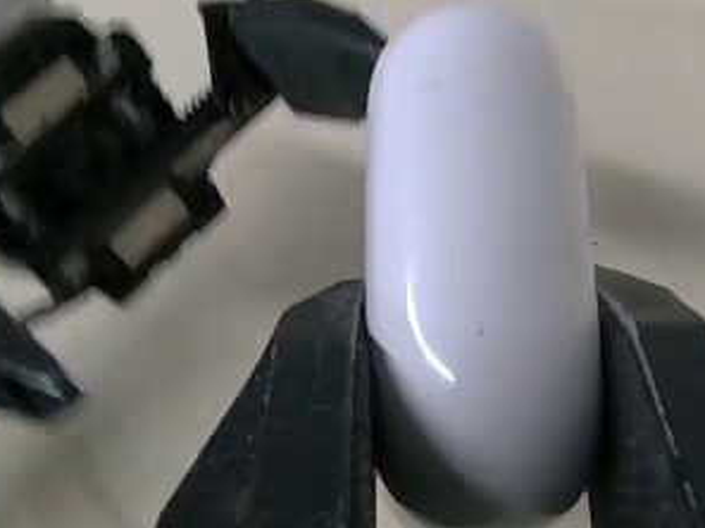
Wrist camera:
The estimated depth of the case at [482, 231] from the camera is 8 centimetres.
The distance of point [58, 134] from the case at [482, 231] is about 16 centimetres.
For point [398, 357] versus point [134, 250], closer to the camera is point [398, 357].
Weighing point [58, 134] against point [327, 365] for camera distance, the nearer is point [327, 365].
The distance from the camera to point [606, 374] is 8 centimetres.
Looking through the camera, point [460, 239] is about 8 centimetres away.
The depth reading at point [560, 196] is 8 centimetres.
